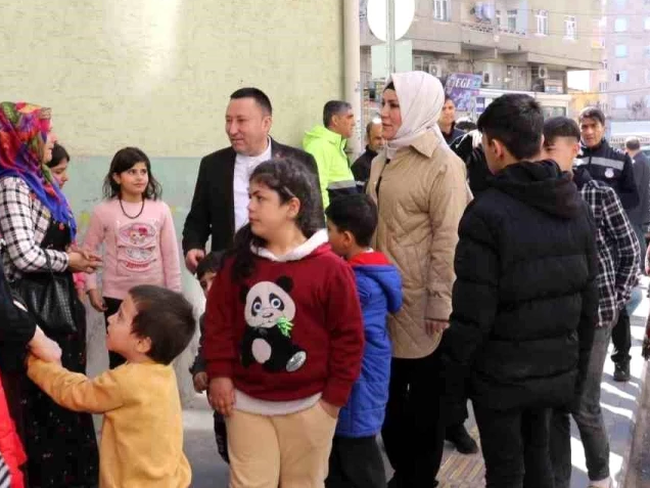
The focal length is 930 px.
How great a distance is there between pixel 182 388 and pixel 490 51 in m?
36.1

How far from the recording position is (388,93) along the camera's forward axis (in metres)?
4.58

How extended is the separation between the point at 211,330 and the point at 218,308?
92mm

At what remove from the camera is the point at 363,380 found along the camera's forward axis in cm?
407

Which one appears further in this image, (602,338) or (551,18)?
(551,18)

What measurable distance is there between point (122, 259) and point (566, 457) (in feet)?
8.16

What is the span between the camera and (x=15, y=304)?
297 cm

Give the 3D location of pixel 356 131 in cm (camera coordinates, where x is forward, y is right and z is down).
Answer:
(948, 31, -114)

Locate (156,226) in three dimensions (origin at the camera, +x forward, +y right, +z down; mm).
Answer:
(4968, -907, -94)

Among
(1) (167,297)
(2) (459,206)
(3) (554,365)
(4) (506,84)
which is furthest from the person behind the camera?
(4) (506,84)

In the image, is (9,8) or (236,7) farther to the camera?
(236,7)

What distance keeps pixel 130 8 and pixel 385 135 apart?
8.12 feet

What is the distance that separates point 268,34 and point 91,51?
7.47 ft

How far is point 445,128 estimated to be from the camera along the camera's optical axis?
7933 mm

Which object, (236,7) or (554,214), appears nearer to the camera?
(554,214)

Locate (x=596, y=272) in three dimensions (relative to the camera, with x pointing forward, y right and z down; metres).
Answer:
(3.70, 1.05, 0.11)

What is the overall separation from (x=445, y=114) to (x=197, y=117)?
210 centimetres

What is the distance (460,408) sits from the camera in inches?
160

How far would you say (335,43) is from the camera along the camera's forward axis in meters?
8.94

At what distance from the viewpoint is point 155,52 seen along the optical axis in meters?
6.49

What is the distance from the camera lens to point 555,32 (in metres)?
44.0

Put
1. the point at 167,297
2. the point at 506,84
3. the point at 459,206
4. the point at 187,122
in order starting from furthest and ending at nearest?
the point at 506,84, the point at 187,122, the point at 459,206, the point at 167,297

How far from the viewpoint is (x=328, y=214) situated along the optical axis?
420 centimetres
